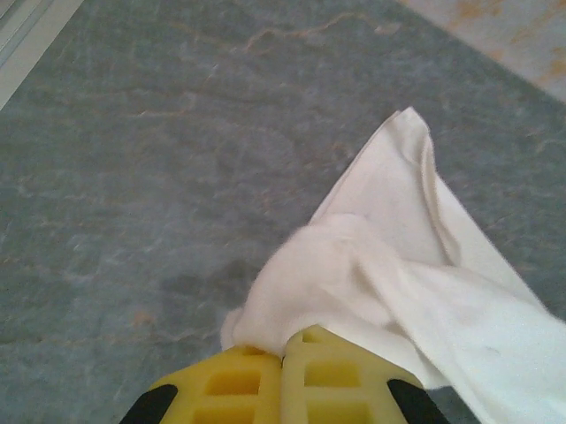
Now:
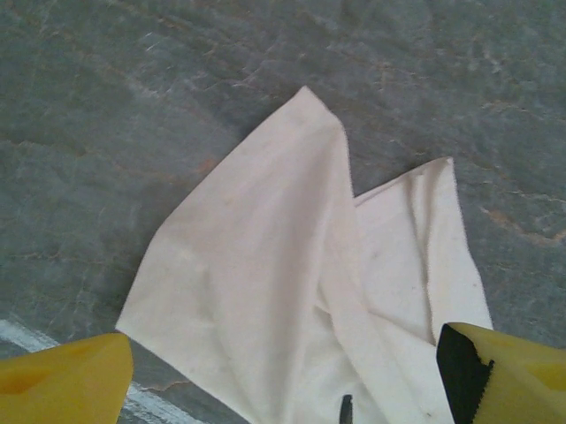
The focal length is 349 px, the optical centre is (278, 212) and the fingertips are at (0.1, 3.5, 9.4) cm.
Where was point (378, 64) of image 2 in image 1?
[258, 195]
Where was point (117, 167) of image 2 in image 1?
[68, 342]
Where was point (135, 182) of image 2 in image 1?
[83, 349]
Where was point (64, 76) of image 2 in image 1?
[17, 288]
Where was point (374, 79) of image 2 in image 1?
[258, 206]
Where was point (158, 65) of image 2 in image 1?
[86, 256]
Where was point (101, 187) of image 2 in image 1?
[58, 361]
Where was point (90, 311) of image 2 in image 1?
out of view
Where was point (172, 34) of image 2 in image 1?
[91, 231]
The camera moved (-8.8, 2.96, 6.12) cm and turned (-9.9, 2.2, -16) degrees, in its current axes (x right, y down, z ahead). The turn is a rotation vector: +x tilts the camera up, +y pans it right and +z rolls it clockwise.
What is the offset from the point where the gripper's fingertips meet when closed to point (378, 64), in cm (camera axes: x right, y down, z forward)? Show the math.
In image 1: (258, 195)
Lens distortion: small
Corrected for the turn = (258, 195) rotated by (9.9, -2.2, 16) degrees = (258, 127)
Disparity in x = 258 - 378 = -120 px
Pixels from centre = 258 - 278 = -20 px
Depth = (focal length * move right - pixels from centre * move ahead) / disparity = (349 * (-8.8) - (-20) * 6.12) / (-120) = (-3071.2 - (-122.4)) / (-120) = -2948.8 / (-120) = 24.6 cm
Right of the camera = (x - centre x) * depth / focal length = (378 - 278) * 24.6 / 349 = 7.0 cm
Down from the camera = (y - centre y) * depth / focal length = (64 - 212) * 24.6 / 349 = -10.4 cm
From the fingertips = (right, down, depth) - fingertips = (7.0, -10.4, 24.6) - (0.1, 3.5, 9.4) = (6.9, -13.9, 15.2) cm
Between the fingers? no
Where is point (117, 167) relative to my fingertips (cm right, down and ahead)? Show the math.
In image 1: (68, 342)
Lens distortion: small
Corrected for the turn = (68, 342) rotated by (9.9, -2.2, 16) degrees = (37, 217)
Disparity in x = 37 - 117 = -80 px
Pixels from centre = 37 - 278 = -241 px
Depth = (focal length * move right - pixels from centre * move ahead) / disparity = (349 * (-8.8) - (-241) * 6.12) / (-80) = (-3071.2 - (-1474.92)) / (-80) = -1596.28 / (-80) = 20.0 cm
Right of the camera = (x - centre x) * depth / focal length = (117 - 278) * 20.0 / 349 = -9.2 cm
Down from the camera = (y - centre y) * depth / focal length = (167 - 212) * 20.0 / 349 = -2.6 cm
From the fingertips = (right, down, depth) - fingertips = (-9.2, -2.6, 20.0) - (0.1, 3.5, 9.4) = (-9.3, -6.1, 10.6) cm
Between the fingers? no
